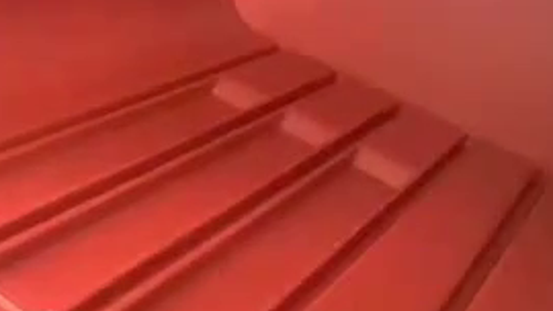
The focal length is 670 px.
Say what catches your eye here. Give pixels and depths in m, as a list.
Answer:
- ribbed red floor [203, 185]: 0.213 m

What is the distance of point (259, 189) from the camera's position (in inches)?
8.52

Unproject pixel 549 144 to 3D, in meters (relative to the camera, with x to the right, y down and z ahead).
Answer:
(0.107, -0.004, 0.259)

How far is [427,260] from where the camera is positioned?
0.205 meters

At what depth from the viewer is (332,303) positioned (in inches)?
7.18

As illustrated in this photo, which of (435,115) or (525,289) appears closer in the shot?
(525,289)

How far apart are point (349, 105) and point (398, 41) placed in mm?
36

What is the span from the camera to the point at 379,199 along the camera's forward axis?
22.6 cm

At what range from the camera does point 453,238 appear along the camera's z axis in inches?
8.52

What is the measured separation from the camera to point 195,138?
23.1 centimetres

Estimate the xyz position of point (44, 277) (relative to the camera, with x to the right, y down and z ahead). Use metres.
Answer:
(-0.058, 0.031, 0.164)

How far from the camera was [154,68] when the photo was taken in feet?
0.859

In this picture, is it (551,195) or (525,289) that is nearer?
(525,289)

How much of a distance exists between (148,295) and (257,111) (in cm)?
10.5

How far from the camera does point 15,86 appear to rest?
220mm

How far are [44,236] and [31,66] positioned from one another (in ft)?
0.250

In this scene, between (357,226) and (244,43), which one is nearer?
(357,226)

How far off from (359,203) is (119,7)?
12.0 cm
